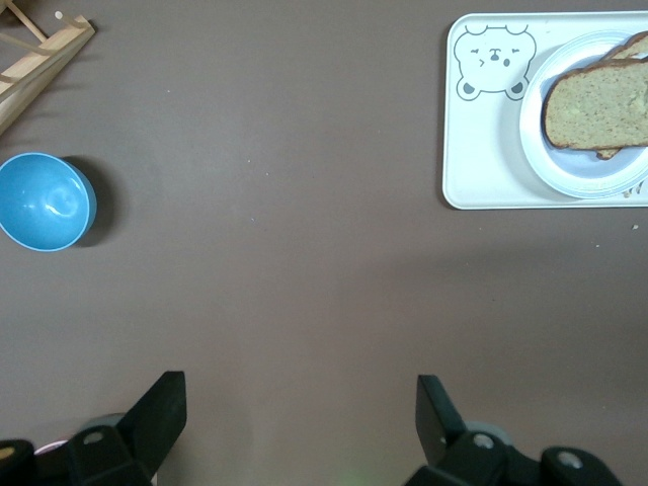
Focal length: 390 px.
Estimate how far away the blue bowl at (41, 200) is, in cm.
54.7
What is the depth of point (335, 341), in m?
0.623
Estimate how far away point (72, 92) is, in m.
0.556
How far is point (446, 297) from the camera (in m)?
0.607
